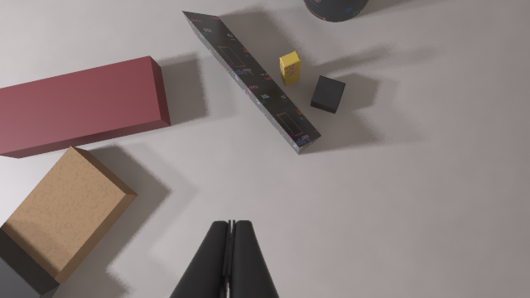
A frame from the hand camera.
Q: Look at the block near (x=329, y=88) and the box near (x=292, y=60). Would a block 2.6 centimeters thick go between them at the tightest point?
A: Nope.
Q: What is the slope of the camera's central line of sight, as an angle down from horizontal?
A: Roughly 82 deg.
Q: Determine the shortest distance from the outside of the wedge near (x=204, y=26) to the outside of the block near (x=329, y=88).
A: Roughly 1.0 centimeters.
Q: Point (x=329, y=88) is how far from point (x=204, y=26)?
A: Roughly 11.9 centimeters.
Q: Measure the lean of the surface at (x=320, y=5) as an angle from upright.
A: Roughly 3 deg.
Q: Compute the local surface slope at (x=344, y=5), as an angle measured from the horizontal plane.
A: Roughly 87 deg.
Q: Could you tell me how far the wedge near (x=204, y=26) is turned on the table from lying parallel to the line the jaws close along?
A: Roughly 52 deg.
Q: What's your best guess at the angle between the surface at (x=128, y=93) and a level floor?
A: Roughly 0 deg.
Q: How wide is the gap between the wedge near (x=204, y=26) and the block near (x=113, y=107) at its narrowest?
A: Roughly 4.5 centimeters.
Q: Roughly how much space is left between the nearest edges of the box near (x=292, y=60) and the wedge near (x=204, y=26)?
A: Roughly 0.4 centimeters.
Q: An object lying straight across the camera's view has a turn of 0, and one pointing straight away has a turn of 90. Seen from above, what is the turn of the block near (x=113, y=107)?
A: Roughly 11 deg.
